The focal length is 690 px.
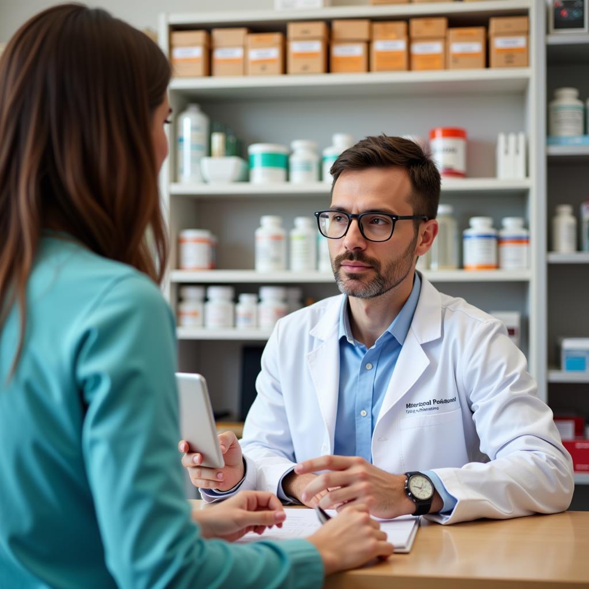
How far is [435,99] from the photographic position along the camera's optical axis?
253 centimetres

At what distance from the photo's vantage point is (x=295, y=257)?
2414 mm

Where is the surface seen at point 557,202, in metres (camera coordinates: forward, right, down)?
(2.48, 0.95, -0.33)

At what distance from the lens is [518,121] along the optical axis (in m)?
2.50

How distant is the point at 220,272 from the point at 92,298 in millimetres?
1839

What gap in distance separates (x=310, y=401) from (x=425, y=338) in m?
0.28

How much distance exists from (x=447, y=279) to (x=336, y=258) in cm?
90

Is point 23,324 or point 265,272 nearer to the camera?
point 23,324

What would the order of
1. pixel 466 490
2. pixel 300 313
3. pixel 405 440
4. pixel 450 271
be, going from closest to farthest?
pixel 466 490 < pixel 405 440 < pixel 300 313 < pixel 450 271

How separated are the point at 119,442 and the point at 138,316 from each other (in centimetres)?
11

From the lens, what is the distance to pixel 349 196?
4.97ft

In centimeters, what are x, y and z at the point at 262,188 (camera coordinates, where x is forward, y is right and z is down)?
(239, -11, -37)

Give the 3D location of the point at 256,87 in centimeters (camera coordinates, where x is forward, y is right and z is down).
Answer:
(243, -14, -73)

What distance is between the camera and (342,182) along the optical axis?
5.07 feet

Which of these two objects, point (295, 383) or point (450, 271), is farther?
point (450, 271)

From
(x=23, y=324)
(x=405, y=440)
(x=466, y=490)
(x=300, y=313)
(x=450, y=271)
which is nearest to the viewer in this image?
(x=23, y=324)

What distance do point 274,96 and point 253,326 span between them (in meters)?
0.88

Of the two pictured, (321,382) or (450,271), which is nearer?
(321,382)

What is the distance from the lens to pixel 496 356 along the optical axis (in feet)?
4.44

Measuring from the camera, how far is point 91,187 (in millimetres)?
682

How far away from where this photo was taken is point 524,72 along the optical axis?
226 cm

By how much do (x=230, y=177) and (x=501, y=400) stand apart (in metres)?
1.45

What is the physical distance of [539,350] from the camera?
2.21 meters
